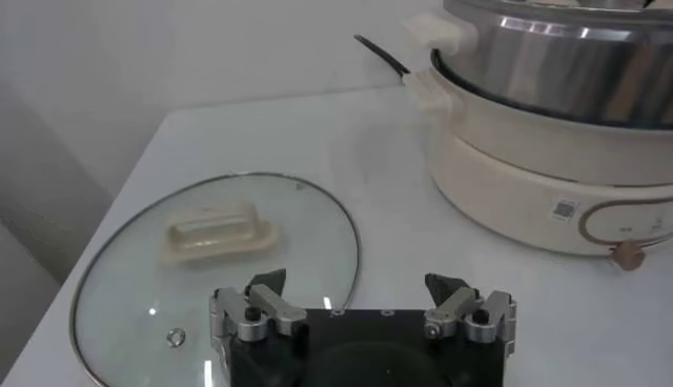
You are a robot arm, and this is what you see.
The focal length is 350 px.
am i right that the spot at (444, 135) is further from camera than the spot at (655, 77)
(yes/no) Yes
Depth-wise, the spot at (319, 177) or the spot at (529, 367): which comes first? The spot at (529, 367)
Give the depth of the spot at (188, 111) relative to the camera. 633 mm
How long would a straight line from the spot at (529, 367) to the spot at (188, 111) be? 629 mm
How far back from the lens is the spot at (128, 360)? 279 mm
